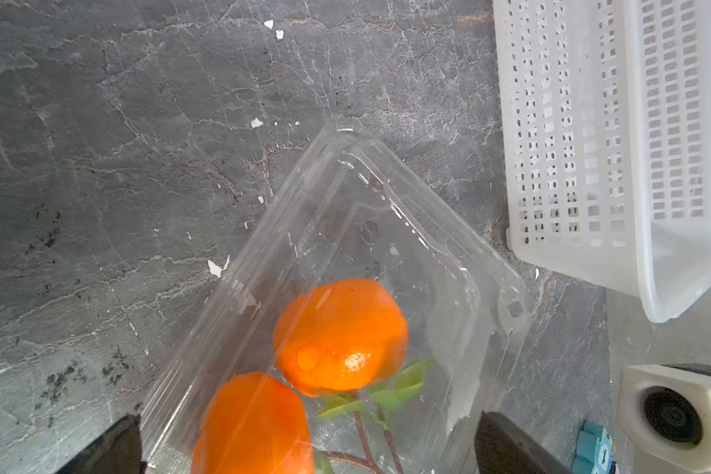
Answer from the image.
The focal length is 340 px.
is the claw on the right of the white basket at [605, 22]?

no

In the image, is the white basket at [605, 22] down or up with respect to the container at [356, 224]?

up

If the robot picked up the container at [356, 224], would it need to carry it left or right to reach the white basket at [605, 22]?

right

